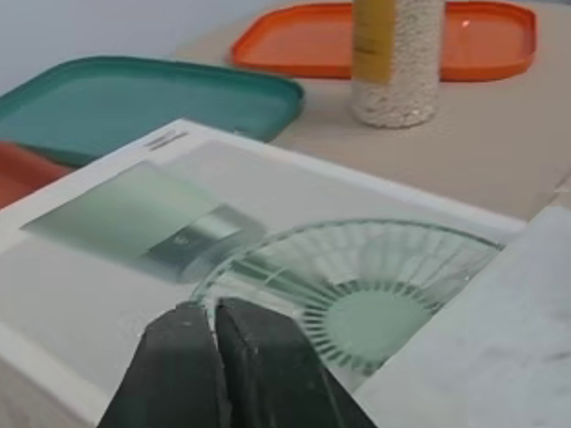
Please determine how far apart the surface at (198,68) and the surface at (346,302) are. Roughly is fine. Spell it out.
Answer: forty-eight centimetres
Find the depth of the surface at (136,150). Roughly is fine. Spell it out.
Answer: thirty centimetres
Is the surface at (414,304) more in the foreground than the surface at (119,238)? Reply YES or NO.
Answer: YES
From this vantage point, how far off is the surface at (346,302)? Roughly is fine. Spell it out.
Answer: twenty-one centimetres
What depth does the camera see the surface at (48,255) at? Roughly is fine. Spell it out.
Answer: twenty-four centimetres
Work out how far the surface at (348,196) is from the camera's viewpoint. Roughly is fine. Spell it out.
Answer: twenty-six centimetres
